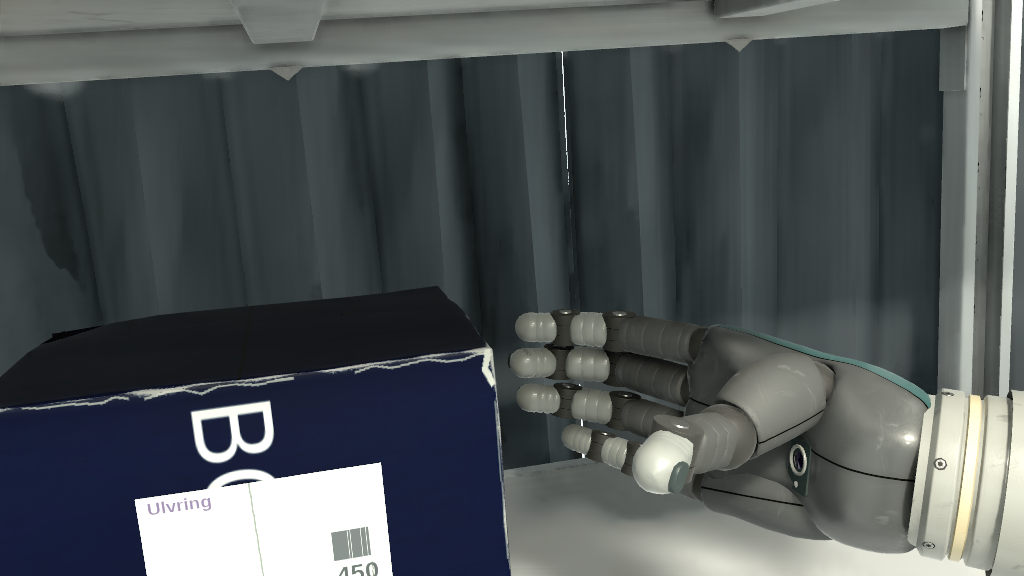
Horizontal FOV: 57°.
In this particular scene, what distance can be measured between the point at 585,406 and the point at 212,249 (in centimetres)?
39.6

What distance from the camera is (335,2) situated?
531 mm

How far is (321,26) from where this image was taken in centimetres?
62.0

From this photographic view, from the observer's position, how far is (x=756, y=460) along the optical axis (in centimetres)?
37.4

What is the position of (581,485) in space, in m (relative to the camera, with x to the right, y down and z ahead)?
(0.051, 0.145, 0.696)

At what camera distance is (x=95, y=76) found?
59.6cm

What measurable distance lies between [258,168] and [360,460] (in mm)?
446

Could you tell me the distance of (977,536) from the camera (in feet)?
1.013

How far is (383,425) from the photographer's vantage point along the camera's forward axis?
32.3 centimetres

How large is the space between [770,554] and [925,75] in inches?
18.20

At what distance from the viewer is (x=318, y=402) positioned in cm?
31.7

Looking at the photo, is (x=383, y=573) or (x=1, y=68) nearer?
(x=383, y=573)

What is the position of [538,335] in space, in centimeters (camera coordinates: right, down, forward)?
(1.2, 2.2, 43.5)

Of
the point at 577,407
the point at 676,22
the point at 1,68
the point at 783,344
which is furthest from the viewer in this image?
the point at 676,22

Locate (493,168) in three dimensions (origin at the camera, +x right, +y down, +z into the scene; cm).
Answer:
(-1.5, -9.5, 75.2)

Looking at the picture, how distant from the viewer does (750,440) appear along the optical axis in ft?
1.056

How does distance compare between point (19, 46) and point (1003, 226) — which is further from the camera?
point (1003, 226)

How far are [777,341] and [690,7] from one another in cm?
37.2

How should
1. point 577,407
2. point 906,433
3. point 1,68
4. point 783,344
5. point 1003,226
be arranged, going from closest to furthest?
1. point 906,433
2. point 783,344
3. point 577,407
4. point 1,68
5. point 1003,226

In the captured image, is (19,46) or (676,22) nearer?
(19,46)

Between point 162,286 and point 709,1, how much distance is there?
443mm

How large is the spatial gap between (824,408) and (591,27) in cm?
39.5

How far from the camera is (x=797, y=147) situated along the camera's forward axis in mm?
821
